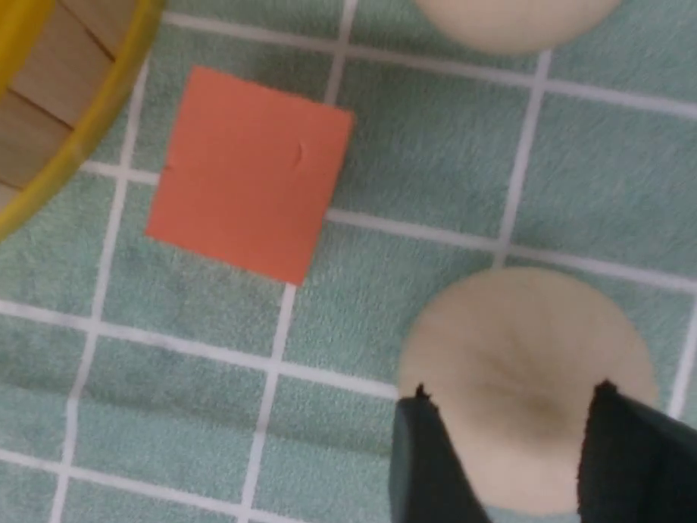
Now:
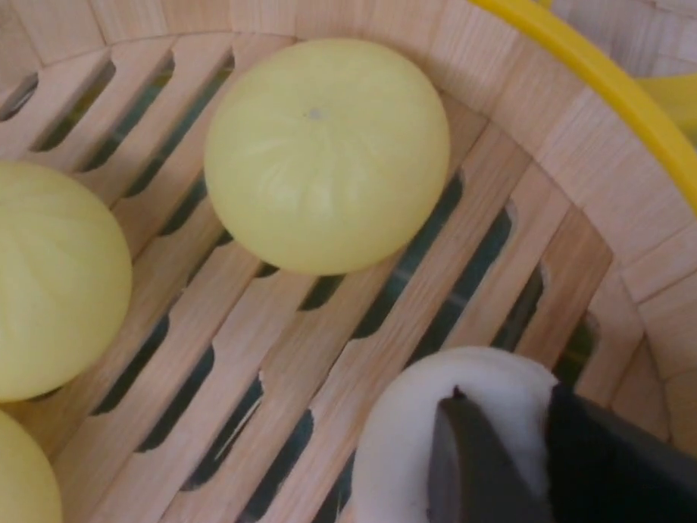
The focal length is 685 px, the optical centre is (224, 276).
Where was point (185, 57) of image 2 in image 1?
out of view
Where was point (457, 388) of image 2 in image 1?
moved
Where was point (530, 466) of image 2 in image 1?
on the gripper
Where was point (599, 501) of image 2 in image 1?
on the gripper
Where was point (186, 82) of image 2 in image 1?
out of view
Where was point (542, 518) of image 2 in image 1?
on the gripper
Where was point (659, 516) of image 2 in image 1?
on the gripper
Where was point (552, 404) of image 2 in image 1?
on the gripper
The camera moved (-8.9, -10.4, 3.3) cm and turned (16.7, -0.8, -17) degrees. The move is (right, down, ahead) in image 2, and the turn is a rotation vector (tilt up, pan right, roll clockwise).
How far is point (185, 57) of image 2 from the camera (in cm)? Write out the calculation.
In image 1: out of view, so can't triangulate
Depth by eye: about 17.6 cm
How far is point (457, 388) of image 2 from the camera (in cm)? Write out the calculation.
In image 1: it moved, so can't triangulate
Depth by eye: about 11.4 cm
